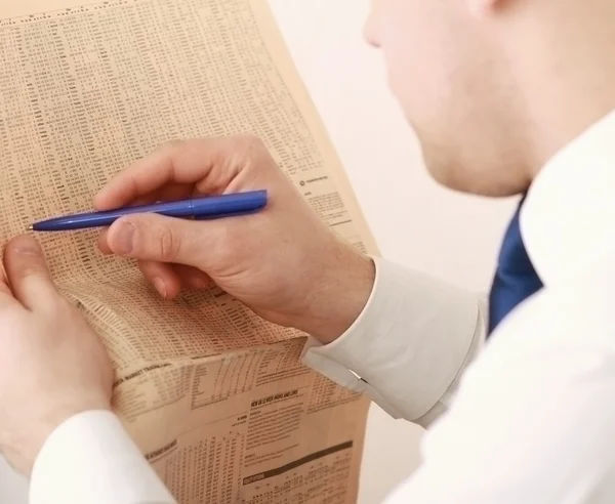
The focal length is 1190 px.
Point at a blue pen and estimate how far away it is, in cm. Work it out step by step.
Location: (165, 209)
Opposite edges: (30, 227), (265, 199)
Apparent size = √((265 − 30)² + (227 − 199)²) = 237 px
Actual size ≈ 13.5 cm
Distance = focal length × actual size ÷ apparent size = 1190 × 13.5 ÷ 237 = 67.8 cm
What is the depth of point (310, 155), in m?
0.790
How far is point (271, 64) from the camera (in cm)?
79.8
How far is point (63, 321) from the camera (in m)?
0.631
